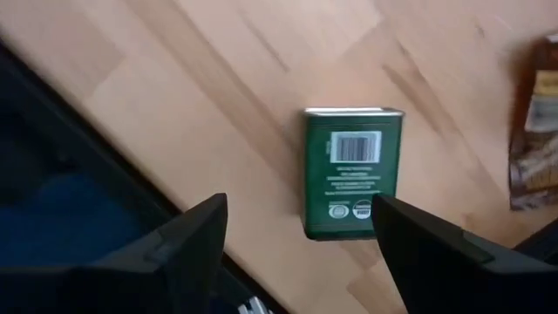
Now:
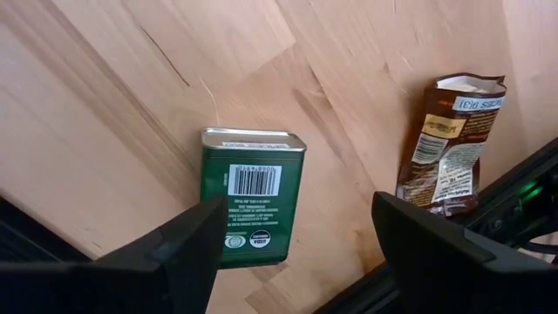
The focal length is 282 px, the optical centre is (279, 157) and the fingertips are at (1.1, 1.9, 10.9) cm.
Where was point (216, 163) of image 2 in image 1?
[318, 130]
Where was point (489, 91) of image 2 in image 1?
out of view
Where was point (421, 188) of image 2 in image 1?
[544, 163]
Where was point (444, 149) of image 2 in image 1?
out of view
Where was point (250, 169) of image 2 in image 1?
[351, 136]
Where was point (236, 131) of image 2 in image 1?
[333, 109]
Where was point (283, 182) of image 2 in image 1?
[384, 148]
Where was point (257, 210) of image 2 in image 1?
[359, 178]
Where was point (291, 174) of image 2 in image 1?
[391, 139]
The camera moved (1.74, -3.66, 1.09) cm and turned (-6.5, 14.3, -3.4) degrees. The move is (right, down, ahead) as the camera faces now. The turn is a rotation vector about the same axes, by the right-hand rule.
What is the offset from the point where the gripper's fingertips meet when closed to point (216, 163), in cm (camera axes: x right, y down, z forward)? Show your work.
Same point in image 1: (318, 130)
Lens distortion: small
Corrected for the turn = (318, 130) rotated by (6.5, -14.3, 3.4) degrees = (250, 98)
Disparity in y = 98 - 163 = -65 px
Pixels from centre = 98 - 157 = -59 px
Depth = (focal length * move down - pixels from centre * move ahead) / disparity = (282 * (-3.66) - (-59) * 1.09) / (-65) = (-1032.12 - (-64.31)) / (-65) = -967.81 / (-65) = 14.9 cm
Right of the camera = (x - centre x) * depth / focal length = (216 - 279) * 14.9 / 282 = -3.3 cm
Down from the camera = (y - centre y) * depth / focal length = (163 - 157) * 14.9 / 282 = 0.3 cm
From the fingertips = (right, down, depth) - fingertips = (-3.3, 0.3, 14.9) - (1.1, 1.9, 10.9) = (-4.4, -1.6, 4.0) cm
Between the fingers? no
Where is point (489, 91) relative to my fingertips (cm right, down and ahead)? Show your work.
Same point in image 1: out of view, so can't triangulate
Depth ≈ 18.9 cm
Right of the camera ≈ 14.3 cm
Down from the camera ≈ -4.5 cm
From the fingertips = (right, down, depth) - fingertips = (14.3, -4.5, 18.9) - (1.1, 1.9, 10.9) = (13.2, -6.4, 8.0) cm
Between the fingers? no
